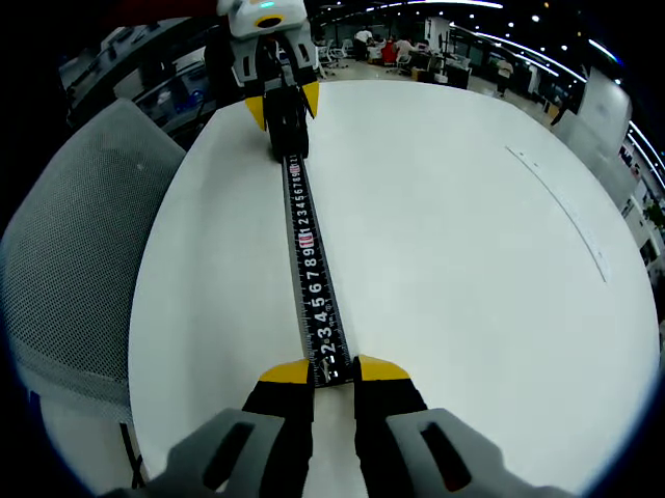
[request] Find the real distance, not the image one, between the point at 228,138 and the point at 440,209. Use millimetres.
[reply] 355 mm.
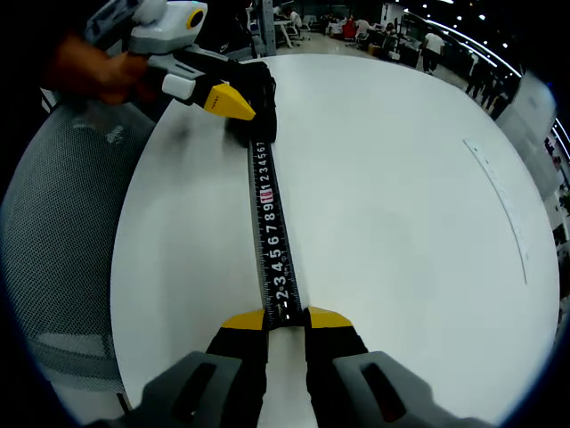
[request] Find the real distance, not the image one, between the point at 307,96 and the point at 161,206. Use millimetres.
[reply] 265 mm.
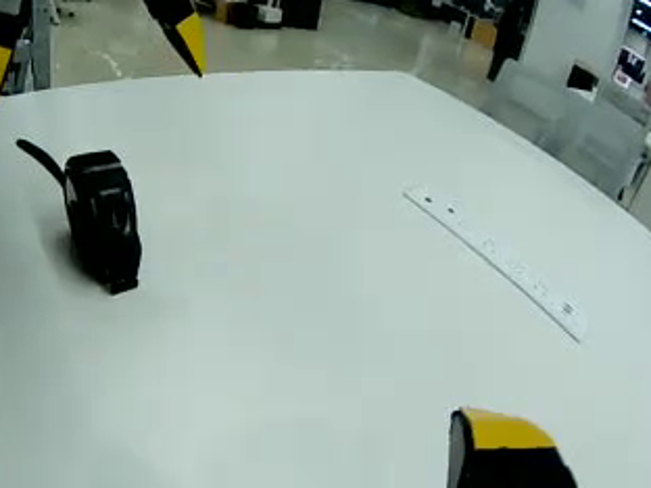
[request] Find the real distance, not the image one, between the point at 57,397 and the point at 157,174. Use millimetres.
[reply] 288 mm.
